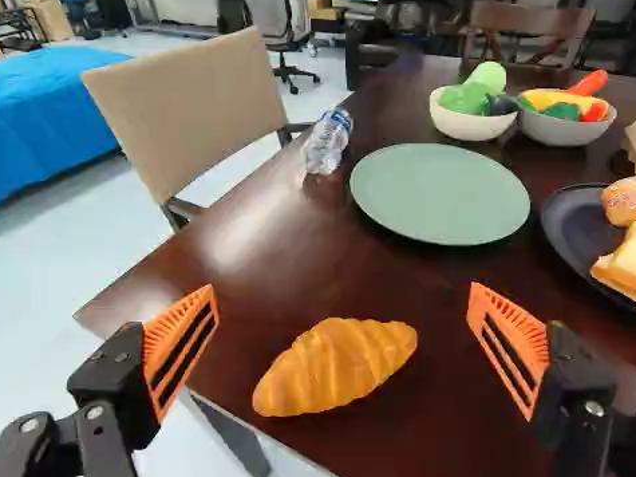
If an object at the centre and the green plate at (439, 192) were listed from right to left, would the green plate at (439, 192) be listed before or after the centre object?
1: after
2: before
2
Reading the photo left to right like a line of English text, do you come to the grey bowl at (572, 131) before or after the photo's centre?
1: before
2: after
2
